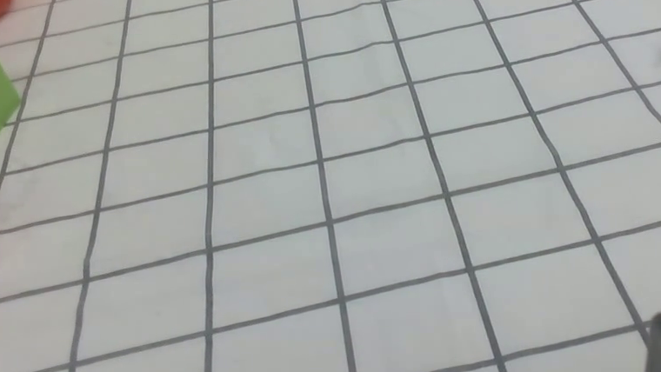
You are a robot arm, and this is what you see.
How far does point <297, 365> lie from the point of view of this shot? 277 millimeters
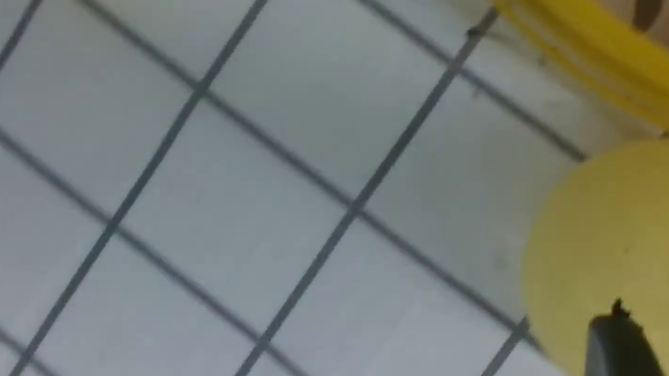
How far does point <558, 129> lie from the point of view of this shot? 183 millimeters
